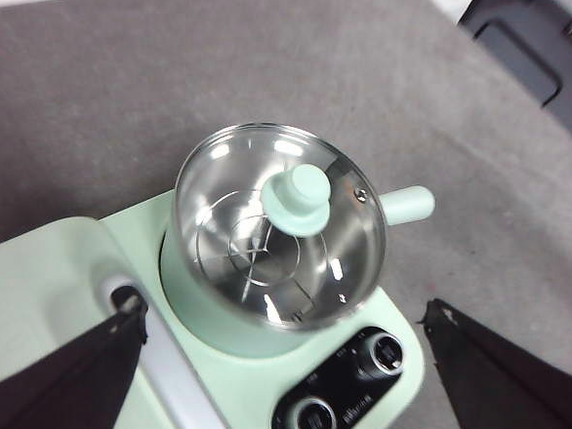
Of pixel (413, 42) and pixel (198, 104), the one nearer the lens is pixel (198, 104).
The camera's distance to pixel (403, 10) comes out to 782 millimeters.
From the lens, pixel (316, 378) is about 347 millimeters away.
In terms of distance to the camera, between pixel (274, 189) and pixel (474, 256) the larger belongs to pixel (474, 256).
A straight line from pixel (316, 378) to pixel (274, 189) would be 160 millimeters long.
Straight-line distance, pixel (26, 255) to pixel (413, 42): 669 millimeters.
In the real scene, pixel (474, 256) and pixel (403, 10) are separated by 476 millimeters, point to point.
The depth of pixel (26, 255) is 293 millimeters.
